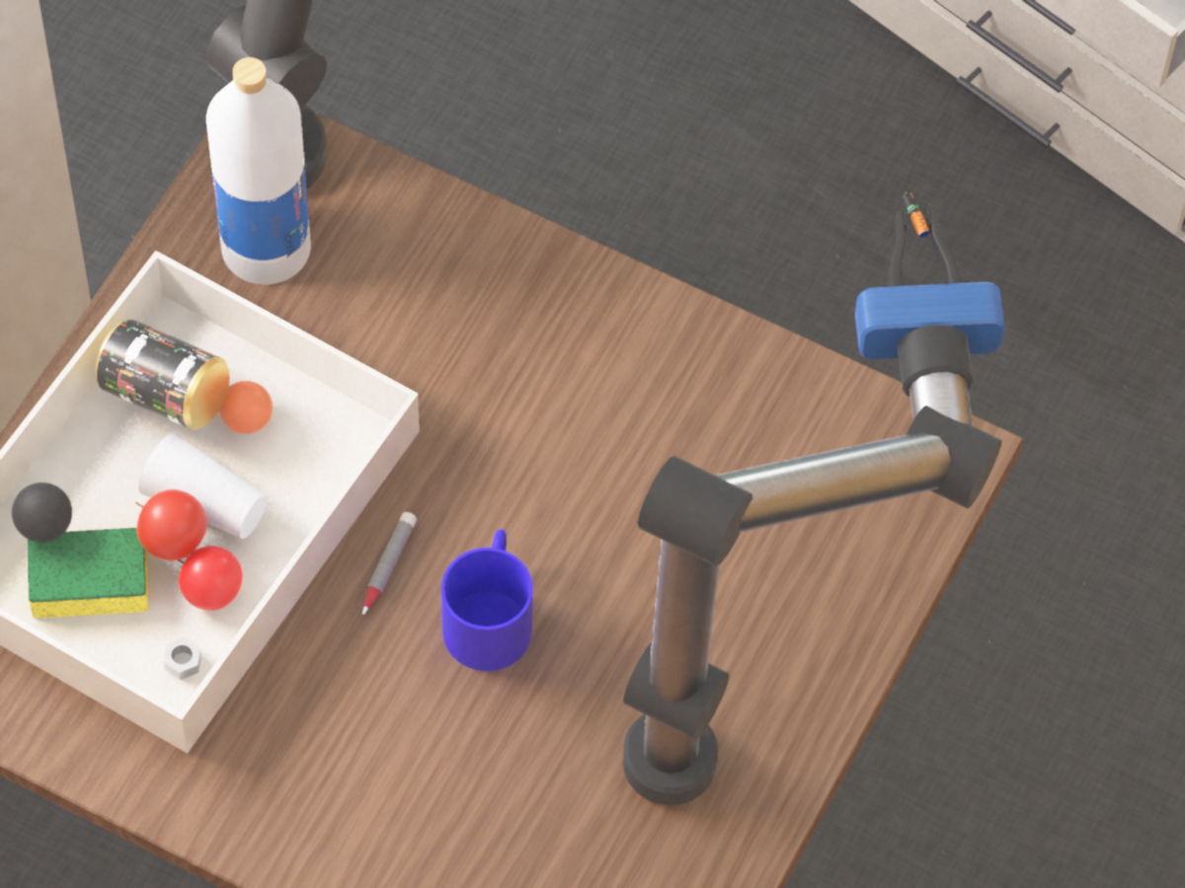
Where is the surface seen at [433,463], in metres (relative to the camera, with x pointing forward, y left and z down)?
(3.929, 0.153, 0.019)

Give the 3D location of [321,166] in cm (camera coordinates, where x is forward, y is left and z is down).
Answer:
(406.8, 27.0, -27.7)

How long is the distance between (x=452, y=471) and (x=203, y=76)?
1.423m

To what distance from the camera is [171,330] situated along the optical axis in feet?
13.091

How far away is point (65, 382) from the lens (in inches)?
153.14

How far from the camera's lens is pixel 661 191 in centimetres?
514.0

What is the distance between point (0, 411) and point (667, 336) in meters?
1.000

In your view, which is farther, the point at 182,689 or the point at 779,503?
the point at 182,689

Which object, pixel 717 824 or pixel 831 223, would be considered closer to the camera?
pixel 717 824

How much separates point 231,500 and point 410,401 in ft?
0.639

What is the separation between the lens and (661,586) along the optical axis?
3.446m

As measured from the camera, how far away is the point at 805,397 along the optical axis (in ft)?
13.031

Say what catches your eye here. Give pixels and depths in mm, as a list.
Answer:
- battery [915, 214]: 3656 mm
- marker [389, 558]: 3862 mm

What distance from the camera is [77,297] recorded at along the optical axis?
473.0 centimetres

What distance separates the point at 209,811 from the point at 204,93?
165.2 centimetres

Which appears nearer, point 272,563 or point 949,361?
point 949,361

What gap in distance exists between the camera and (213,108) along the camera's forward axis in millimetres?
3825

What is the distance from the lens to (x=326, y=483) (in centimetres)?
391.2
